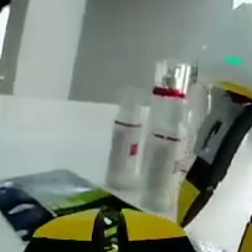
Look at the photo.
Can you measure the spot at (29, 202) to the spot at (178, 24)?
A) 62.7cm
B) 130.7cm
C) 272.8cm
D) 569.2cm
C)
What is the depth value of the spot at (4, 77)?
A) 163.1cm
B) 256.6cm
B)
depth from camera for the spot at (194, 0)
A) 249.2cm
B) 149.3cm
A)
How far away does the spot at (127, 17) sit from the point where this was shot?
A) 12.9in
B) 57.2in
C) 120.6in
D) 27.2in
C)
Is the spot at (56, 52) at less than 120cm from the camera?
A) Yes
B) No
B)
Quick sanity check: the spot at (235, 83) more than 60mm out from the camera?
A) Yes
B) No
A)
